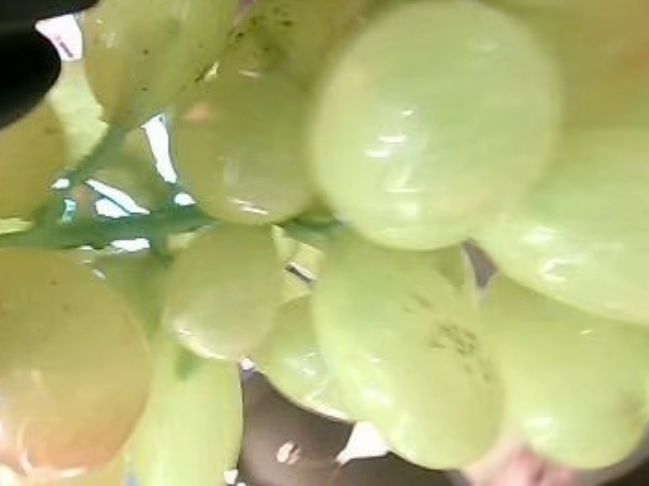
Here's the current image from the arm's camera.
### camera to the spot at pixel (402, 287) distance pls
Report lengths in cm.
roughly 8.9 cm

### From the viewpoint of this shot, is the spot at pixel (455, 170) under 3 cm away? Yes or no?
no

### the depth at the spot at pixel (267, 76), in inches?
roughly 3.6 in

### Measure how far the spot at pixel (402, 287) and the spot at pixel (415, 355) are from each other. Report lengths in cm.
roughly 1.0 cm

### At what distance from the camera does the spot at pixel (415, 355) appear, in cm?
roughly 8.5 cm

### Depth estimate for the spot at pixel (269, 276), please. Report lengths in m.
roughly 0.099 m

